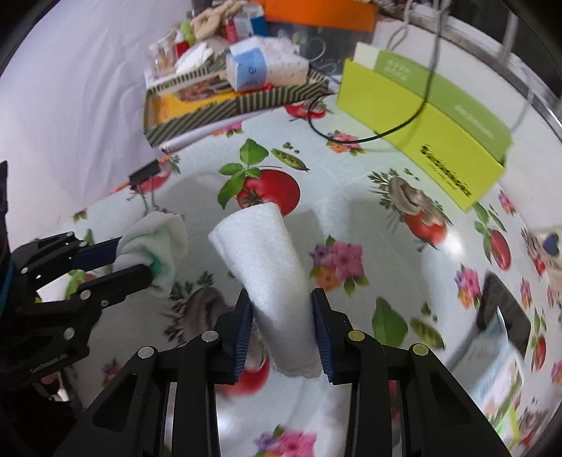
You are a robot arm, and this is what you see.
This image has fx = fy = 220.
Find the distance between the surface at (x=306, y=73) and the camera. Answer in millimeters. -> 324 mm
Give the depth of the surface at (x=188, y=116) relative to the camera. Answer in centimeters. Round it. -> 26 cm
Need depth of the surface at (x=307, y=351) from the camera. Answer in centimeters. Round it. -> 11 cm
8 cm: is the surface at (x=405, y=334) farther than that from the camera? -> yes
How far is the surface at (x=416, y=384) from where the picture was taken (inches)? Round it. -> 2 in
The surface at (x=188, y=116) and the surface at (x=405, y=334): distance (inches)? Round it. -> 15 in
